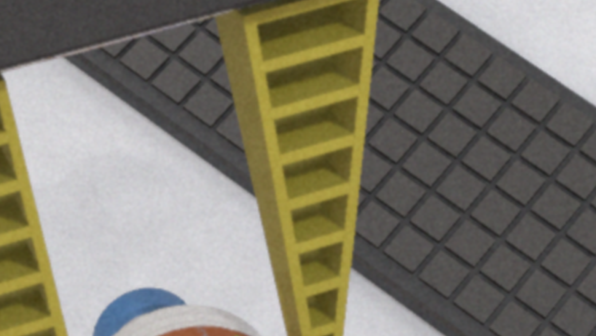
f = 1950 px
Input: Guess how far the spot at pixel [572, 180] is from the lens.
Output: I'd estimate 86.3 centimeters.
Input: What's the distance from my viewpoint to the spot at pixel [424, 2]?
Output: 90.8 centimeters.
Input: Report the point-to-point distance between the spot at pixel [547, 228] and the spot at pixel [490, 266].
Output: Around 3.2 centimeters.
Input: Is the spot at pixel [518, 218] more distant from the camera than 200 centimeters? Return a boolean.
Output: false
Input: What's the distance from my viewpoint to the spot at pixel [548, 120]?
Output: The camera is 88.1 centimeters from the spot at pixel [548, 120].
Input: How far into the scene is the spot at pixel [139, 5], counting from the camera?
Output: About 41.1 centimeters from the camera.
